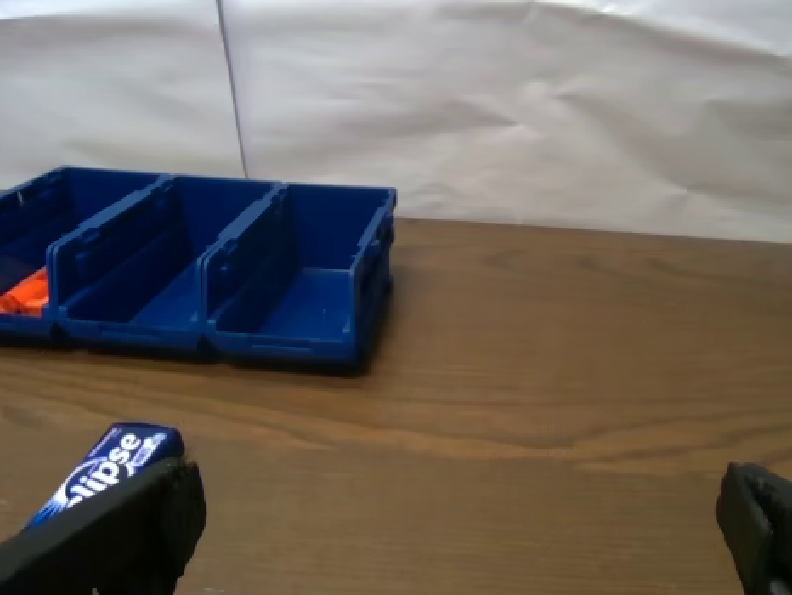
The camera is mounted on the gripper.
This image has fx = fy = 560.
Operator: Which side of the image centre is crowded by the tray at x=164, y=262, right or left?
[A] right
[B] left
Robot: B
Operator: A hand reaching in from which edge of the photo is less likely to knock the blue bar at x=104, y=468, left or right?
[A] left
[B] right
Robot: B
